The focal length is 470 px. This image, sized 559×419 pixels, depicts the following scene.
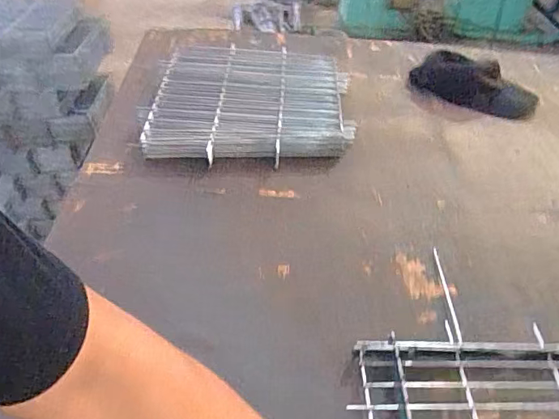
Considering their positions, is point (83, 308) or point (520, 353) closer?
point (83, 308)

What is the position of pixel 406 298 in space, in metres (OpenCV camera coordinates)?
(0.172, 0.121, 0.641)

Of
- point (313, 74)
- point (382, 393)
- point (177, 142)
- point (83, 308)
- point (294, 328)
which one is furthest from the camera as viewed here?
point (313, 74)

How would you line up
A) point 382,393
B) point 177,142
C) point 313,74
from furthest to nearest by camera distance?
point 313,74 → point 177,142 → point 382,393

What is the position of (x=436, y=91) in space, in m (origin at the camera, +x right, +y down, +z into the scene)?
(0.335, -0.252, 1.007)

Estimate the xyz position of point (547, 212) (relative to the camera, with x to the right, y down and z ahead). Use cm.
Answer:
(44.3, 0.5, 78.1)

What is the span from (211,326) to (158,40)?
0.773 metres

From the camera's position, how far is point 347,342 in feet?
1.884

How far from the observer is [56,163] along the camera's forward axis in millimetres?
1465

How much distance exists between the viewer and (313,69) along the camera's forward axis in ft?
3.294

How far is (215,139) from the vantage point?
82.8cm

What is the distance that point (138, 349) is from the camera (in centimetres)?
30.0

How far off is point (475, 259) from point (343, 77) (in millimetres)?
470

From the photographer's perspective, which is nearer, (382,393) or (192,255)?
(382,393)

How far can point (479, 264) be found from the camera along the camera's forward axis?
702 mm

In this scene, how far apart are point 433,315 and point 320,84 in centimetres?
53.1

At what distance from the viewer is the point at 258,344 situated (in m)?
0.587

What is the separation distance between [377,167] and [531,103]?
422 millimetres

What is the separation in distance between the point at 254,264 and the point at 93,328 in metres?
0.407

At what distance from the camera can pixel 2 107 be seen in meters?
1.349

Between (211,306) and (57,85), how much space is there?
97.9cm

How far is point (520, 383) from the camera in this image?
0.549 m

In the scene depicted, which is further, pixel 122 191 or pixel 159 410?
pixel 122 191
